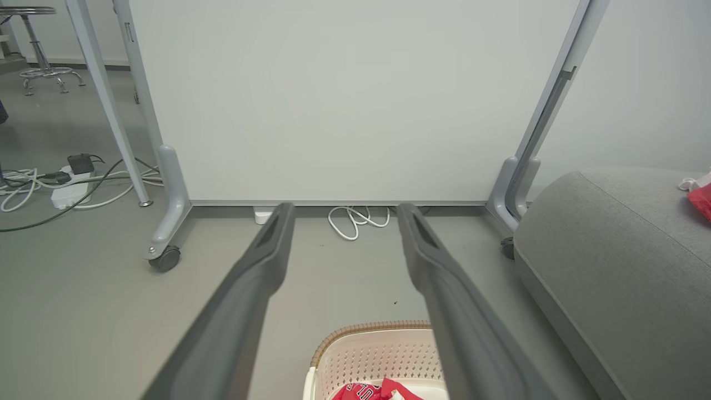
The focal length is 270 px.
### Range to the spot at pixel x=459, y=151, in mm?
around 764 mm

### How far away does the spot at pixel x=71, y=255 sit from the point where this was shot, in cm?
around 64.0 cm

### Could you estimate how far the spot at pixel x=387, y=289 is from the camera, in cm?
around 65.2 cm

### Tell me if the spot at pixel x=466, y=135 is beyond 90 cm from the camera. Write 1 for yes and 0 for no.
0

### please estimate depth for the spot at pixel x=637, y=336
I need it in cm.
around 36.4 cm

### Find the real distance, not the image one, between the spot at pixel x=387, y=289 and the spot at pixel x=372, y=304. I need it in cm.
around 6.0 cm

